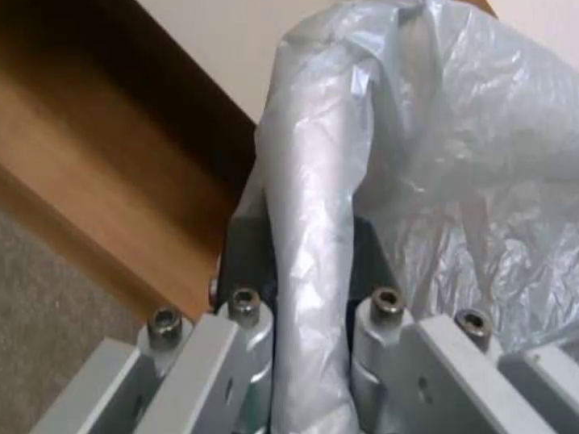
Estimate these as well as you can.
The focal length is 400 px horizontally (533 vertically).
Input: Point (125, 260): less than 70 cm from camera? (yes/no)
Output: yes
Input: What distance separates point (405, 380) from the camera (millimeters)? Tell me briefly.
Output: In camera coordinates, point (405, 380) has a depth of 90 mm.
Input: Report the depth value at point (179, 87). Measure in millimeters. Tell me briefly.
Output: The distance from the camera to point (179, 87) is 604 mm.
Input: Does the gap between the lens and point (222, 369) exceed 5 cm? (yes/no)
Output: yes
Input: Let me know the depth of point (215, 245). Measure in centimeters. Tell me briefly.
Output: The camera is separated from point (215, 245) by 51.7 cm.
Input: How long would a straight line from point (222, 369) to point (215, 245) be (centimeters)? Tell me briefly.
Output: distance from point (222, 369) to point (215, 245) is roughly 44.9 cm
